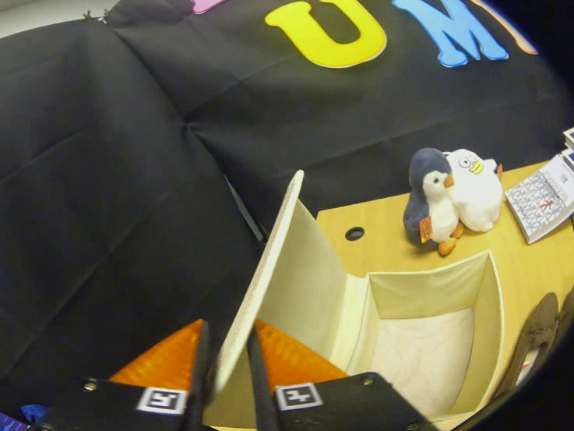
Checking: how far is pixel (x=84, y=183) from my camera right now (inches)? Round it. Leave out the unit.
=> 20
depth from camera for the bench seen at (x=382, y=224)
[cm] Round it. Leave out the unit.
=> 69
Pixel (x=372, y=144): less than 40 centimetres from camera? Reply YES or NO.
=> NO
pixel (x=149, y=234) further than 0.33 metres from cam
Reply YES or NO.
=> YES
